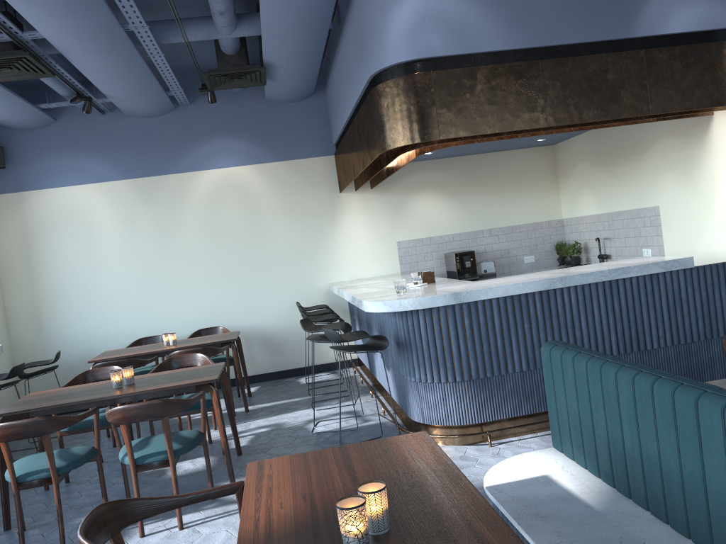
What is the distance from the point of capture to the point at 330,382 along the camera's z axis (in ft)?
23.8

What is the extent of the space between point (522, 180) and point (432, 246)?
1485 millimetres

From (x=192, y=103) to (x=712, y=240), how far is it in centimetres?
583

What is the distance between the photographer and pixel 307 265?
7864 millimetres

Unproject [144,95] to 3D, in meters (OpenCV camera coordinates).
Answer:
(-2.30, -1.86, 6.64)

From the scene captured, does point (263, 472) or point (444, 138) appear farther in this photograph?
point (444, 138)

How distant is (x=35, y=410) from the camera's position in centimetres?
408

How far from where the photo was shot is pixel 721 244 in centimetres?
545

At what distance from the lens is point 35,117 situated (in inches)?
275

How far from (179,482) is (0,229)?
179 inches

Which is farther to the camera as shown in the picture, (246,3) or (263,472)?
(246,3)

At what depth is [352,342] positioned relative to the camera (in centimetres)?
796

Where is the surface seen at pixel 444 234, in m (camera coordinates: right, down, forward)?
(1.05, -0.48, 8.10)

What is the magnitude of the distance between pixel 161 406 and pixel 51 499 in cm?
165

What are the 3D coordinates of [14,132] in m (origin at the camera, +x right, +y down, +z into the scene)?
(-4.07, -1.64, 7.35)

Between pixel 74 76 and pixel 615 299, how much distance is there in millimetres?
6321

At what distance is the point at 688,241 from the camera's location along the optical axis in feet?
19.3

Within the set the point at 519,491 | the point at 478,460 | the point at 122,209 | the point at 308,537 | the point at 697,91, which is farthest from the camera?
the point at 122,209

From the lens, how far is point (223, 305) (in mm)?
7732

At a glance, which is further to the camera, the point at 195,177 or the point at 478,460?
the point at 195,177

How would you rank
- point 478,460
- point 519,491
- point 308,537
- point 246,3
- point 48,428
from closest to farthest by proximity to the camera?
point 308,537 → point 519,491 → point 48,428 → point 478,460 → point 246,3

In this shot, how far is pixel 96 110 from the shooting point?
24.5 ft

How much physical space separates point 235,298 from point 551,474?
5.65 metres
